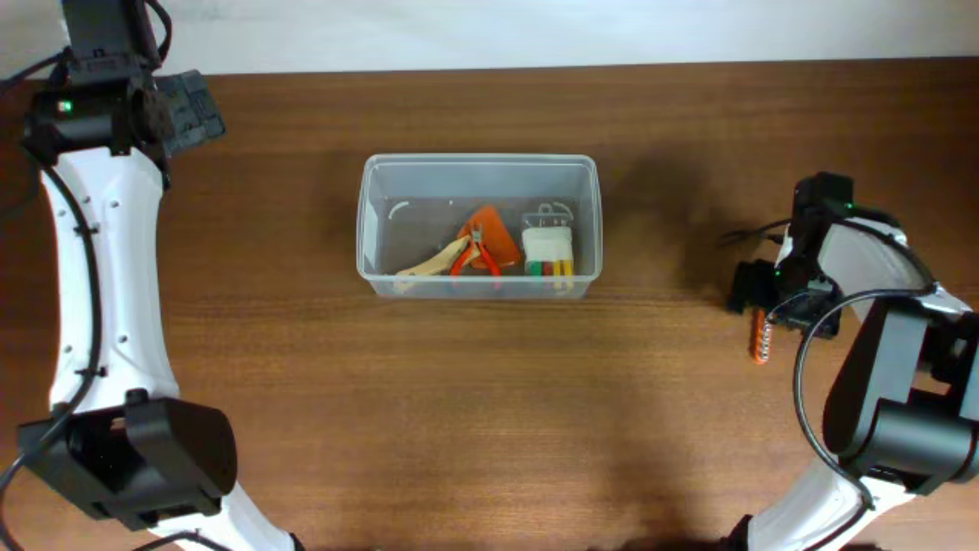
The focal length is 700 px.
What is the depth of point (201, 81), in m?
0.694
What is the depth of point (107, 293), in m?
0.449
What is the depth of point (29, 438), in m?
0.420
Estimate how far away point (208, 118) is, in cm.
69.6
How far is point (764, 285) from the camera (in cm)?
85.8
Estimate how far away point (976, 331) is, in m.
0.508
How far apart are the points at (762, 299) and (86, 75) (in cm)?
73.7
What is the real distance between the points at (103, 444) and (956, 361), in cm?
62.1
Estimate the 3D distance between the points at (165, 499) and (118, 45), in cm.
33.8
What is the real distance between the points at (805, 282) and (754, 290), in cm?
9.3
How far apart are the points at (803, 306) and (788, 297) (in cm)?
2.5
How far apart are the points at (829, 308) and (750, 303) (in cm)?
9.3
